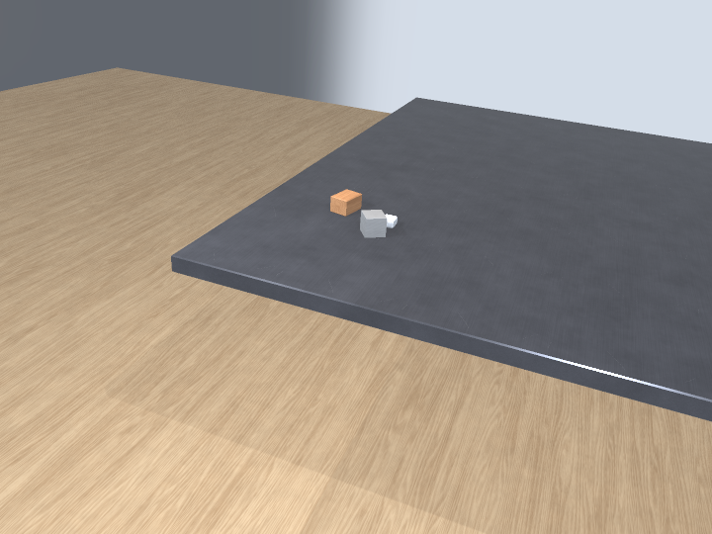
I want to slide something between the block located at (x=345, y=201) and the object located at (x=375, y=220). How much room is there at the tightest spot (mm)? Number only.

56

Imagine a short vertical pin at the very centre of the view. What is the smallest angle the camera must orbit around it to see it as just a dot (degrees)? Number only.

62

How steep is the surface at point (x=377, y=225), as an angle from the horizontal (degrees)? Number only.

90

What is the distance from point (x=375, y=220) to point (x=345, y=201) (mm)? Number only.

98

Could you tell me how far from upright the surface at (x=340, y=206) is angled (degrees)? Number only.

0

